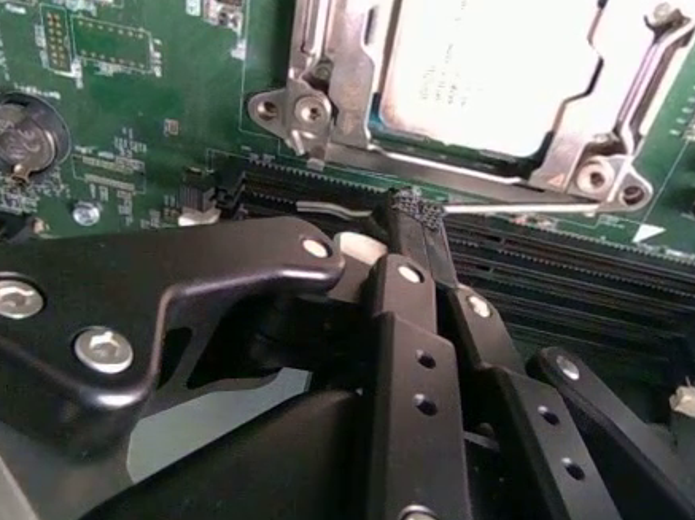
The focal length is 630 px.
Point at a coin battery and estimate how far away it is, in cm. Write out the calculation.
Location: (18, 132)
Edges: (6, 96), (43, 171)
Size in the image = sqrt((43 - 6)^2 + (171 - 96)^2) = 84 px
Actual size ≈ 2.2 cm
Distance = focal length * actual size / size in the image = 630 * 2.2 / 84 = 16.5 cm
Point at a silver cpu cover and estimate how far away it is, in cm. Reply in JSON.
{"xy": [326, 40], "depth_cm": 14.0}
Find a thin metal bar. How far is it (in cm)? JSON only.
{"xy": [531, 209], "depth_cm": 16.1}
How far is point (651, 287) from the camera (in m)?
0.172
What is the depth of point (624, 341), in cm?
18.3
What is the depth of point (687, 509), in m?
0.087
